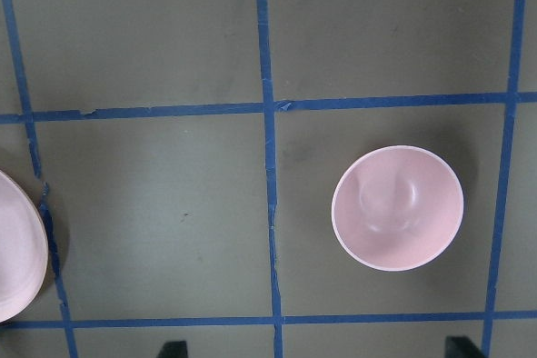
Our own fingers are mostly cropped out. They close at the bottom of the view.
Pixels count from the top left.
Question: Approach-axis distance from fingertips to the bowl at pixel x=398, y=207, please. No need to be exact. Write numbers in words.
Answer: Twenty-eight centimetres.

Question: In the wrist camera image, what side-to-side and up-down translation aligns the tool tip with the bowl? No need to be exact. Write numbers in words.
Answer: Eleven centimetres right, two centimetres up.

